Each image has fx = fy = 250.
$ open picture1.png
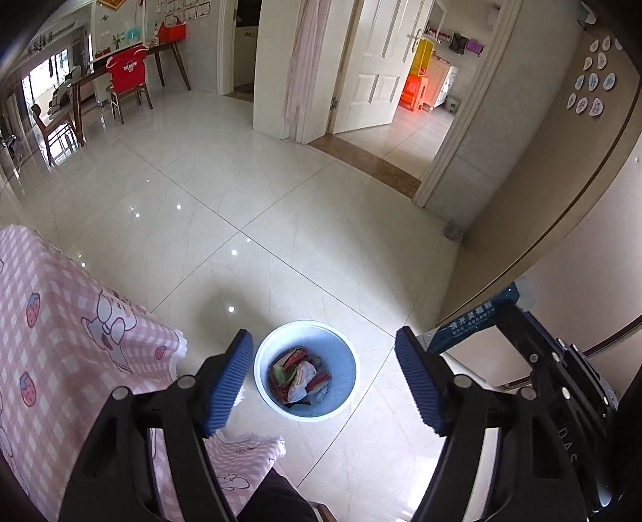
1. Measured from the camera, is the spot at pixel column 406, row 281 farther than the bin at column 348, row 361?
yes
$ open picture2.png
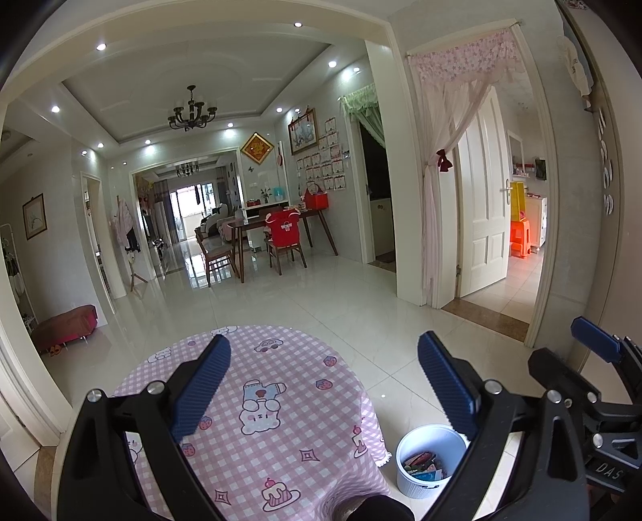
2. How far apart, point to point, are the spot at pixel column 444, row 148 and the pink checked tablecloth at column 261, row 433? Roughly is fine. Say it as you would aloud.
one hundred seventy-two centimetres
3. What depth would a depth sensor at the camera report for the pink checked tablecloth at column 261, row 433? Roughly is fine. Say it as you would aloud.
thirty-two centimetres
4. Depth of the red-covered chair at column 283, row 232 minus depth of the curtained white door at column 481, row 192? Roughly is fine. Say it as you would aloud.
one hundred twenty-nine centimetres
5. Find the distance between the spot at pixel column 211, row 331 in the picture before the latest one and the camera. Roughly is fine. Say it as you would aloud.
seventy-seven centimetres
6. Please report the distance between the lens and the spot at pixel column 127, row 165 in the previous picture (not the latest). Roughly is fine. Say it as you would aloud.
one hundred sixteen centimetres
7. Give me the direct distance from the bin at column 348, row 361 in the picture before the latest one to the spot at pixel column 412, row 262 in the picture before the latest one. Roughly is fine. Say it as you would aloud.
sixty-six centimetres
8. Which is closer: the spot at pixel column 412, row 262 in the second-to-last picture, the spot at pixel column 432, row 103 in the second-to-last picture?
the spot at pixel column 412, row 262 in the second-to-last picture
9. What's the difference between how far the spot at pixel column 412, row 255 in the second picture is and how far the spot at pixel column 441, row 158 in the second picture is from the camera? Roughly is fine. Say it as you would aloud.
forty-six centimetres
